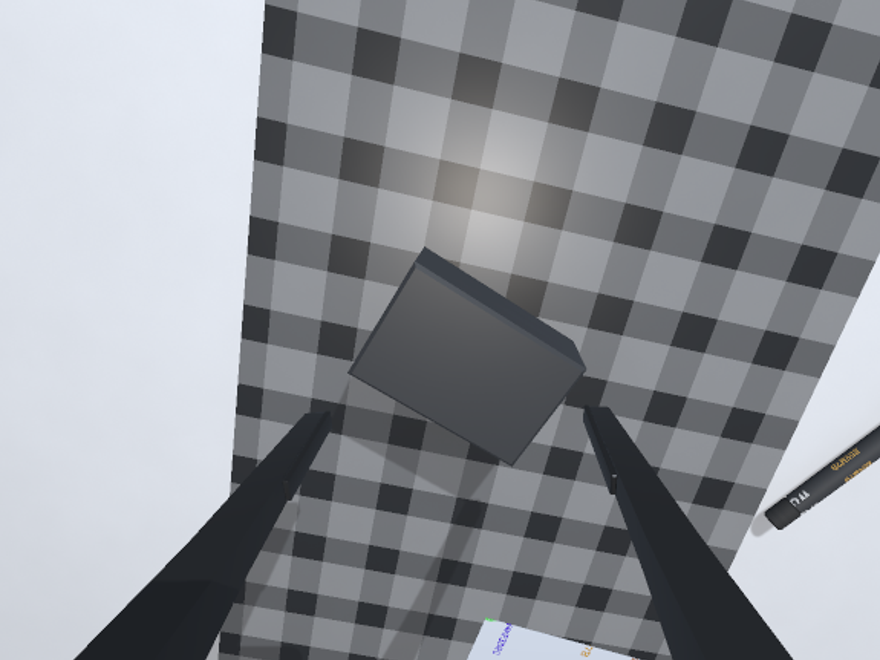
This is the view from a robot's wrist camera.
[request] Need the left-right offset of the pen wrt the fingertips.
[A] right: 18 centimeters [B] left: 18 centimeters
[reply] A
[request] Vertical offset of the pen w.r.t. gripper axis, tool frame.
[A] up: 5 centimeters [B] down: 5 centimeters
[reply] B
[request] What's the approach-axis offset to the block from the fingertips?
[A] 3 centimeters [B] 13 centimeters [C] 6 centimeters [D] 2 centimeters
[reply] A
